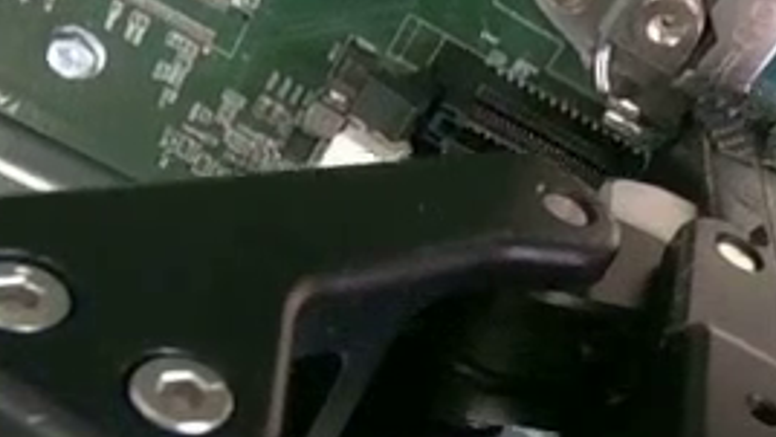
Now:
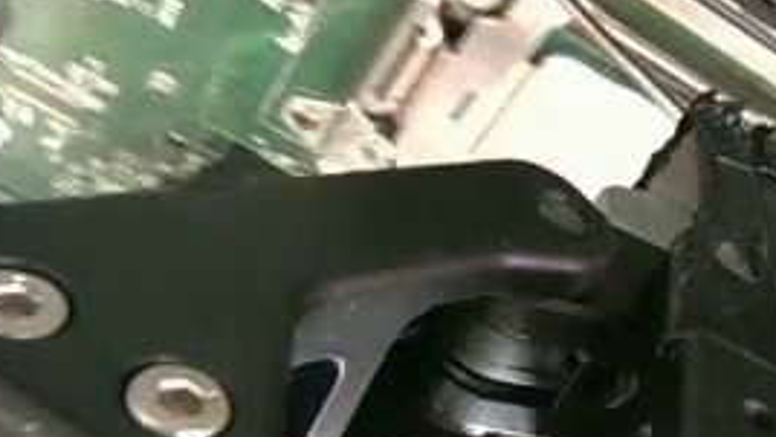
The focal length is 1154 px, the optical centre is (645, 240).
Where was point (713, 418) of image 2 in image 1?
on the gripper
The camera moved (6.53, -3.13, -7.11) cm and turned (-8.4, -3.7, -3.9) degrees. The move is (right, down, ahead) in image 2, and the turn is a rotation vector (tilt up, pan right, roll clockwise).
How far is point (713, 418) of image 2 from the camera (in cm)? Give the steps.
Match in image 1: it moves with the camera, so can't triangulate
Depth by eye ≈ 8.8 cm
